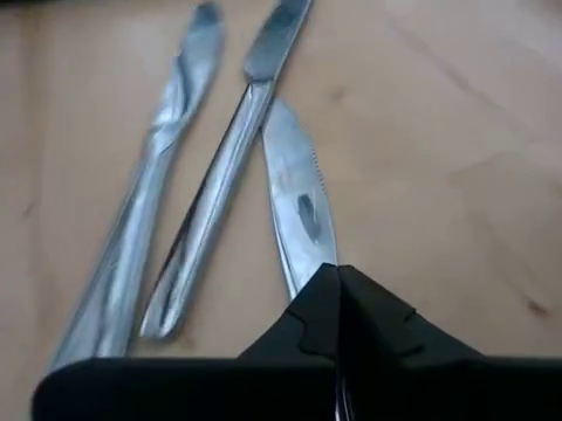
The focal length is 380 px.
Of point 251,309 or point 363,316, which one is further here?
point 251,309

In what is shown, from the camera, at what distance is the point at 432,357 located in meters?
0.056

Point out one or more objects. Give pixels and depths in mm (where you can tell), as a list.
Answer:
- blade (308, 271)
- table knife (300, 204): 178 mm

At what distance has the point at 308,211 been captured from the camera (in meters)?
0.176

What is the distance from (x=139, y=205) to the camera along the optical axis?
0.623 feet

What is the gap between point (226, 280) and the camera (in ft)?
0.557

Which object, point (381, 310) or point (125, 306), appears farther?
point (125, 306)

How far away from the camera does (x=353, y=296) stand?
0.082 m

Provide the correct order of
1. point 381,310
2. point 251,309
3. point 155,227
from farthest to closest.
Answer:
point 155,227 > point 251,309 > point 381,310

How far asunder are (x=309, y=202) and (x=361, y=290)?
0.096m

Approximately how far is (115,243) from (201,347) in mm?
67

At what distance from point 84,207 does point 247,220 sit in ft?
0.277

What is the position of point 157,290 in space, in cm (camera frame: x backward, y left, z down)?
(-16.8, 5.4, 3.5)

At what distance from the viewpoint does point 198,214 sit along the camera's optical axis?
186mm

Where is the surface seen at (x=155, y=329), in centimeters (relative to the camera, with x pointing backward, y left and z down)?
(-15.9, 5.2, 4.9)

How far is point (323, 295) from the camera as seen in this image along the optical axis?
0.266 ft

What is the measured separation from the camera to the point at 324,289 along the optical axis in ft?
0.278

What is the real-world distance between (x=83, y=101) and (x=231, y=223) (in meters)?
0.130
